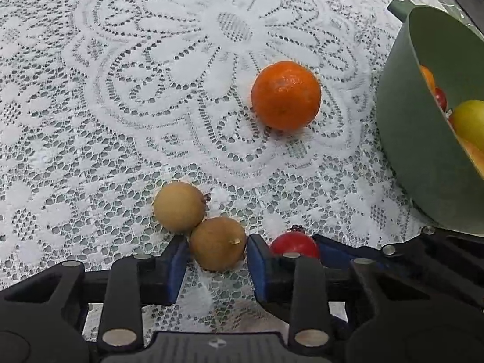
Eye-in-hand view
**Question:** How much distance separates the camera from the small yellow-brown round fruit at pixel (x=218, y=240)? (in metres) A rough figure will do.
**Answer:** 0.15 metres

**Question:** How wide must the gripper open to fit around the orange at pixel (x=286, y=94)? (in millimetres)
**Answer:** 43 millimetres

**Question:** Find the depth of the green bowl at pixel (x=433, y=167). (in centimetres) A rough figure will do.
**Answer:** 16 centimetres

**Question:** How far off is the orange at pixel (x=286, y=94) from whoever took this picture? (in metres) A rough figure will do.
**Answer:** 0.18 metres

